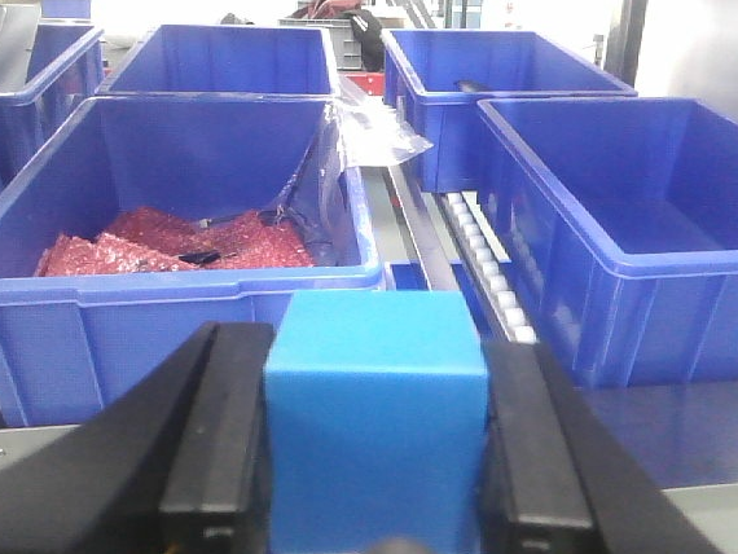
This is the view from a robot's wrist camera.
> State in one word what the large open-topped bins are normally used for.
Storage
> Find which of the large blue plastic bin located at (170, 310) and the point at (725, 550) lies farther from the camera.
the large blue plastic bin located at (170, 310)
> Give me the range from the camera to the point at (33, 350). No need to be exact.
around 20 in
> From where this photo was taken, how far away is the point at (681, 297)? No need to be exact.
around 22 in
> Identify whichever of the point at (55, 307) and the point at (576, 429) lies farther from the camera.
the point at (55, 307)
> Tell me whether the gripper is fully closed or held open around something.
Held open around a block
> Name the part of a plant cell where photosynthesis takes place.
The chloroplast
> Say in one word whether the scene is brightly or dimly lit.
Brightly
